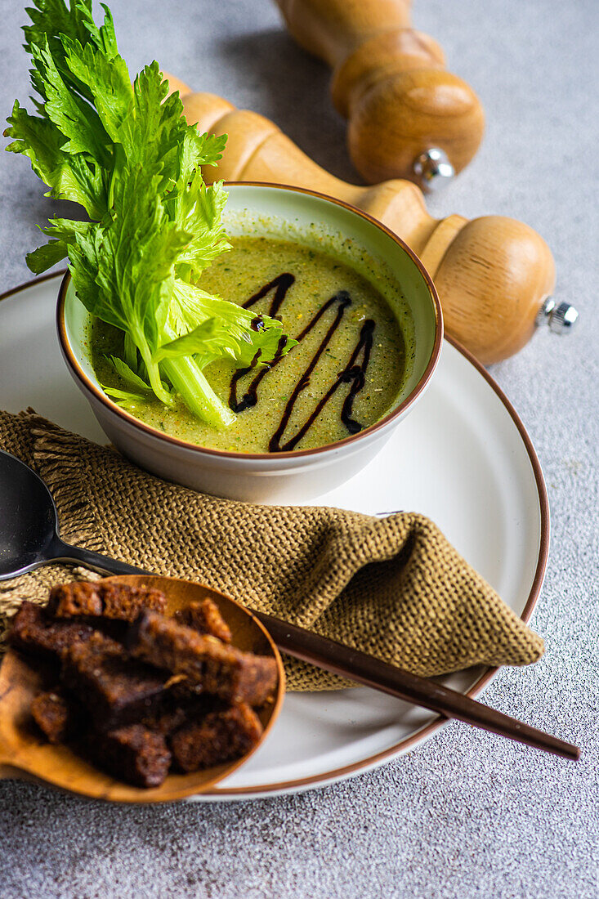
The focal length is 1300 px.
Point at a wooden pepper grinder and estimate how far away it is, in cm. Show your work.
Pixel: (449, 248)
Endpoints: (164, 74), (568, 326)
Apparent size = sqrt((568 - 164)^2 + (326 - 74)^2) = 476 px
Physical size: about 20.1 cm
Depth = focal length * physical size / apparent size = 1300 * 20.1 / 476 = 54.9 cm
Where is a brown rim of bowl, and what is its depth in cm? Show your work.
Pixel: (266, 456)
Endpoints: (88, 388), (441, 318)
Apparent size = sqrt((441 - 88)^2 + (388 - 318)^2) = 360 px
Physical size: about 12.0 cm
Depth = focal length * physical size / apparent size = 1300 * 12.0 / 360 = 43.3 cm
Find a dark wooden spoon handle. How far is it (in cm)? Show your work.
Pixel: (365, 670)
Endpoints: (60, 544), (578, 756)
Apparent size = sqrt((578 - 60)^2 + (756 - 544)^2) = 560 px
Physical size: about 17.6 cm
Depth = focal length * physical size / apparent size = 1300 * 17.6 / 560 = 40.9 cm
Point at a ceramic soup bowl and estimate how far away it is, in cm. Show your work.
Pixel: (297, 464)
Endpoints: (141, 467), (409, 248)
Apparent size = sqrt((409 - 141)^2 + (467 - 248)^2) = 346 px
Physical size: about 12.0 cm
Depth = focal length * physical size / apparent size = 1300 * 12.0 / 346 = 45.1 cm
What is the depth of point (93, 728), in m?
0.38
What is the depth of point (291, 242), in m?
0.52
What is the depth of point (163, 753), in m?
0.38
